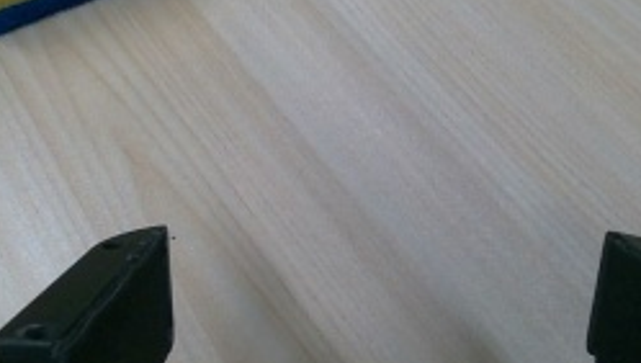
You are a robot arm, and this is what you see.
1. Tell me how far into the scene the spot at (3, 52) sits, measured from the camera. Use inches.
6.4 in.
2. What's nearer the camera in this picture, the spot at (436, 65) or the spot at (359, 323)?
The spot at (359, 323).
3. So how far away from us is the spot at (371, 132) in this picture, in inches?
5.8 in.
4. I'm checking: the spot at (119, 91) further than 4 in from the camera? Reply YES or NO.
YES.
